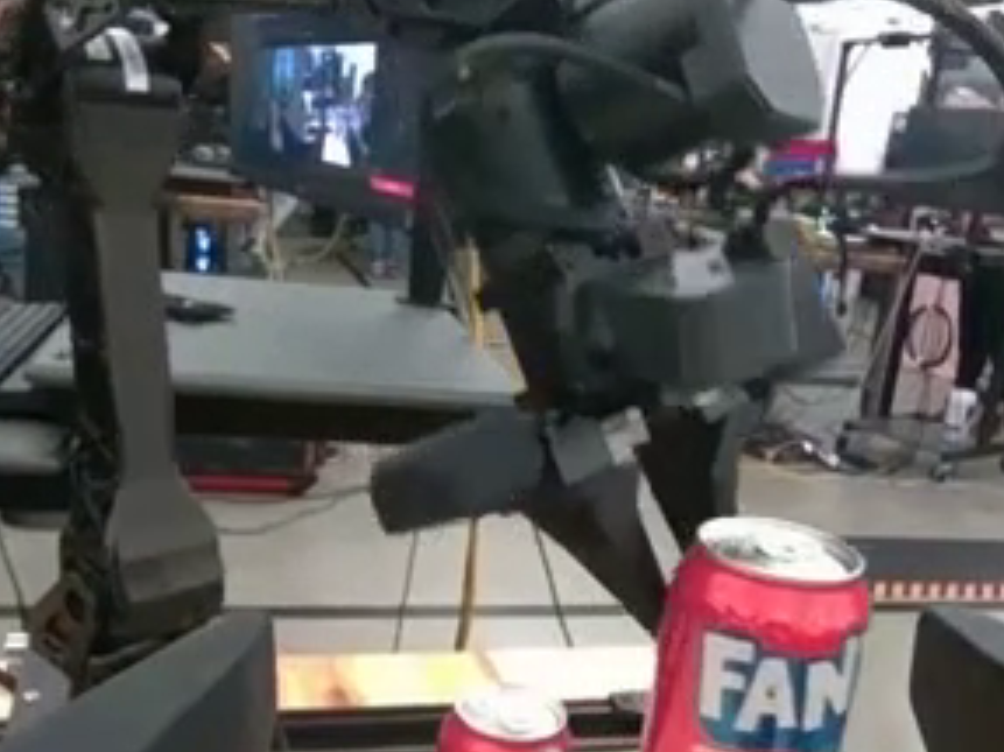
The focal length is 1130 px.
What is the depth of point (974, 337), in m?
4.602
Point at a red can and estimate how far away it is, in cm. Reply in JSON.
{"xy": [764, 624], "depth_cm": 36.3}
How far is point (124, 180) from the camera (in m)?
0.559
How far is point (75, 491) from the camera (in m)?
0.597
